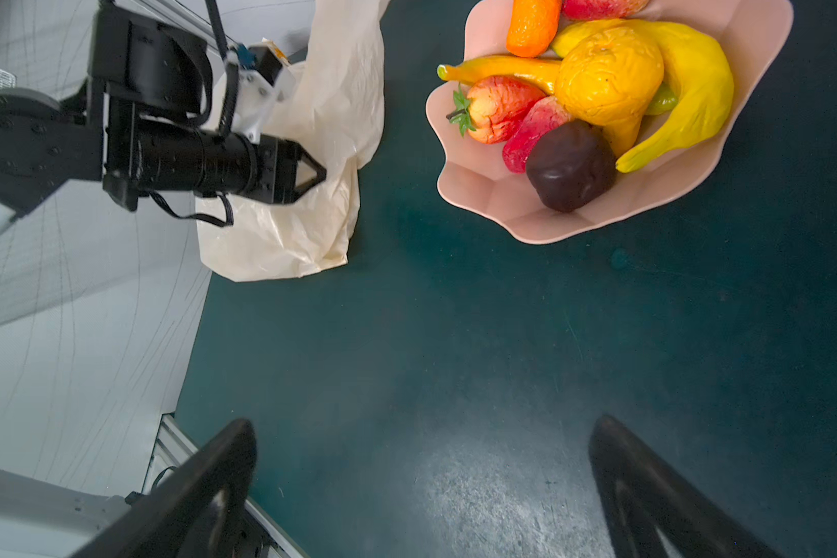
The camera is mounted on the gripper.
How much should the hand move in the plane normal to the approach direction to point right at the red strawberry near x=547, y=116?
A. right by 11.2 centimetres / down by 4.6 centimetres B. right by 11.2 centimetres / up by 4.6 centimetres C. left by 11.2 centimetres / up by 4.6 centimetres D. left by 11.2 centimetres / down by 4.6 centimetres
B
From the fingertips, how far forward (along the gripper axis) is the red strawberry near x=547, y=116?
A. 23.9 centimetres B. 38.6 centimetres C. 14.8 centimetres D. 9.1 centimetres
A
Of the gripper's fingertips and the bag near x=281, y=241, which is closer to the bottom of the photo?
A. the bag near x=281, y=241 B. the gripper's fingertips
B
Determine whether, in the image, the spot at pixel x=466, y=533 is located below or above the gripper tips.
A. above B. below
B
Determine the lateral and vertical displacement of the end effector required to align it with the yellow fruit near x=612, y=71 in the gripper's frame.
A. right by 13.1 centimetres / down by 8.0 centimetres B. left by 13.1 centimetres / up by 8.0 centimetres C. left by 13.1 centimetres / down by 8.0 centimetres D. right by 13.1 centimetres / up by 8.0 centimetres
D
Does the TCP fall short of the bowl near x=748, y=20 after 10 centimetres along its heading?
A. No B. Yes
B
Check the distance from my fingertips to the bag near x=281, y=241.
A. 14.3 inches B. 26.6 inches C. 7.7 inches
A
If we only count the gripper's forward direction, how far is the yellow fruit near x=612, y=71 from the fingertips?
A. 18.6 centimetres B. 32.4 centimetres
A
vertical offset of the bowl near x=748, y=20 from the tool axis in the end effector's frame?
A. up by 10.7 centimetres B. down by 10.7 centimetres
A
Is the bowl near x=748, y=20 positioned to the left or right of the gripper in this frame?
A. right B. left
A
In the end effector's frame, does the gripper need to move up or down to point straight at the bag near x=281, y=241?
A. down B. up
A
